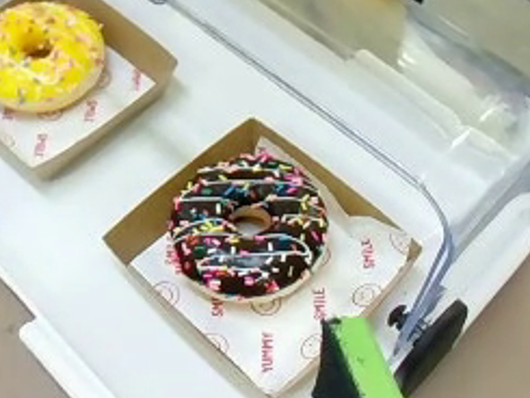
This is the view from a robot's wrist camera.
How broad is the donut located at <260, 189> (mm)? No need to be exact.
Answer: 91
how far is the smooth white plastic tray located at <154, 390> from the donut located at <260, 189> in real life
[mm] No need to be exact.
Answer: 133
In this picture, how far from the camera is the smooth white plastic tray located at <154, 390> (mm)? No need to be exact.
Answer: 423
